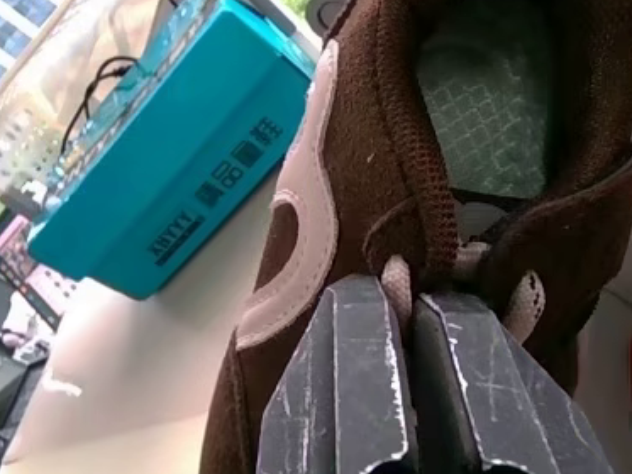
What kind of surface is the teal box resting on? A pale, smooth tabletop
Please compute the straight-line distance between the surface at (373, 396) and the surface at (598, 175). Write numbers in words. Six centimetres.
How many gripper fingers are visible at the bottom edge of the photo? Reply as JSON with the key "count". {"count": 2}
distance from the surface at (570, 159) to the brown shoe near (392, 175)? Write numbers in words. Three centimetres.
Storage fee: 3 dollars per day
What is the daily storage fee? The storage fee is 3 dollars per day.
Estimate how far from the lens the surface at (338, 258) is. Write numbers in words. Eleven centimetres.
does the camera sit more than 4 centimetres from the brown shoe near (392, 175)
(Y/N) Y.
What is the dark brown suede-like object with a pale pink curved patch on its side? A shoe
